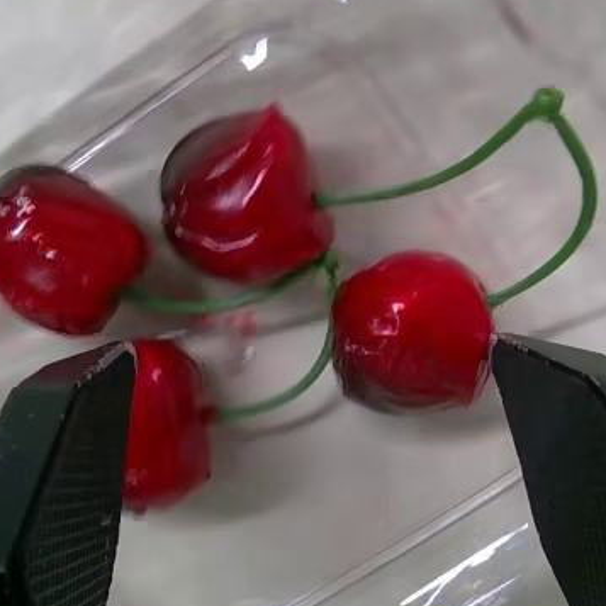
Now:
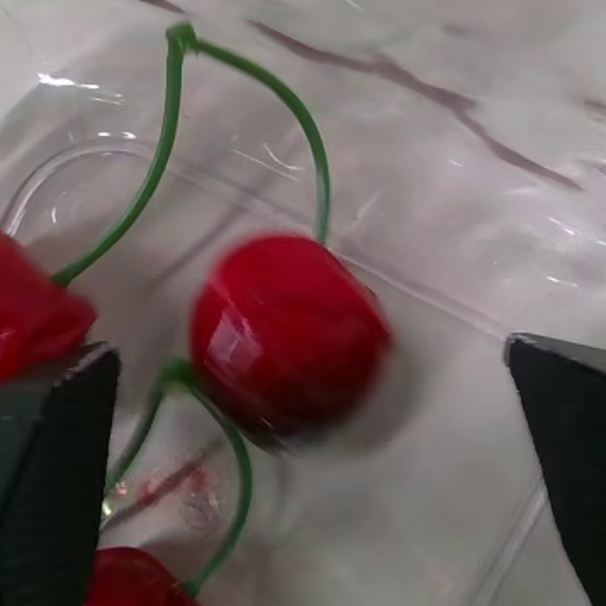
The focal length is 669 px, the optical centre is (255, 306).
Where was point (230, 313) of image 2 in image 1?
moved
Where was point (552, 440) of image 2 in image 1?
on the gripper
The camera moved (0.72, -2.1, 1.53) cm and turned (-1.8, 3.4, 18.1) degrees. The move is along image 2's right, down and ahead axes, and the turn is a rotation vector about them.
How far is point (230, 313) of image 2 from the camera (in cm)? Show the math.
Match in image 1: it moved, so can't triangulate
Depth by eye ≈ 10.1 cm
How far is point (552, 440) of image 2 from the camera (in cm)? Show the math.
Match in image 1: it moves with the camera, so can't triangulate
Depth by eye ≈ 8.8 cm
